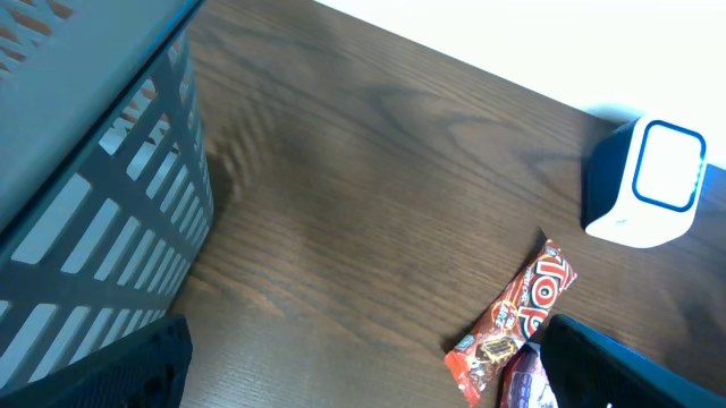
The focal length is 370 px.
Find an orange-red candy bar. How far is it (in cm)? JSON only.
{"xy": [515, 315], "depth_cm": 34.7}
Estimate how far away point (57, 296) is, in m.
0.13
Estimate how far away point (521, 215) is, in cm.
40.7
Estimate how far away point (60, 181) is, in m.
0.09
